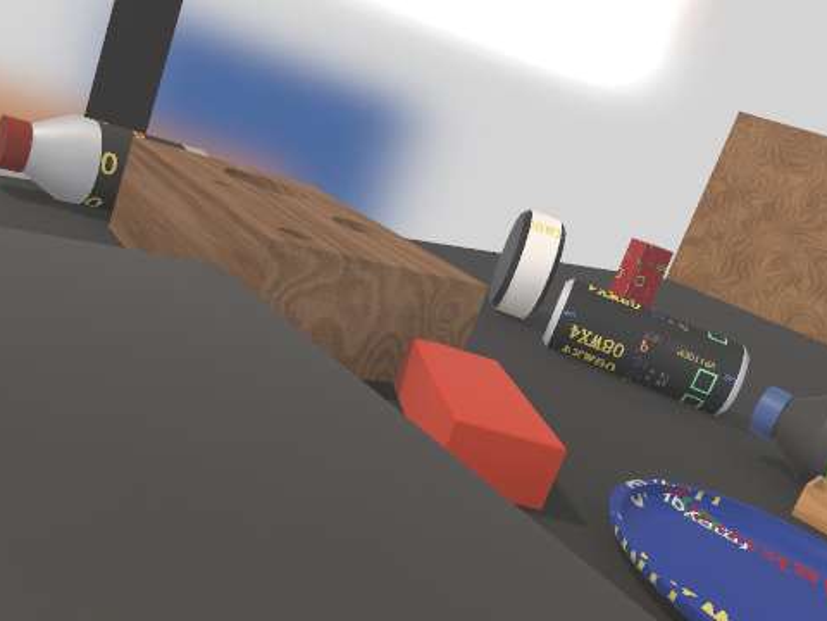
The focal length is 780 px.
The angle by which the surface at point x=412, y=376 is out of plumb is 0°.
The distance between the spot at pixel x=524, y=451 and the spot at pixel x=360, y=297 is 4 inches.
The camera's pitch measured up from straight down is 78°.
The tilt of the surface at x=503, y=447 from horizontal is 90°.
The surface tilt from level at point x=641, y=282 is 89°.
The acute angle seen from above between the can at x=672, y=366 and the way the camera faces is 80°.
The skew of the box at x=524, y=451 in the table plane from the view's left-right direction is 79°.
